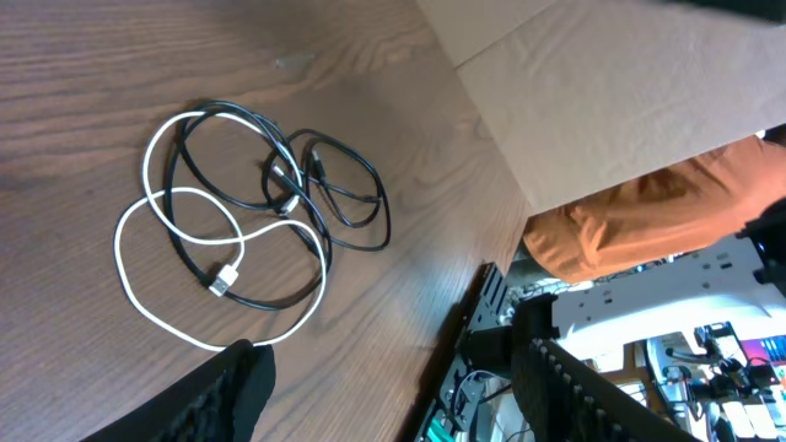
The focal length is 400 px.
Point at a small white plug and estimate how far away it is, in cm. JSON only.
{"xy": [227, 275], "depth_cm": 34.0}
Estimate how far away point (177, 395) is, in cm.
6.6
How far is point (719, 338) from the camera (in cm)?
265.8
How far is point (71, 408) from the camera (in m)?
0.25
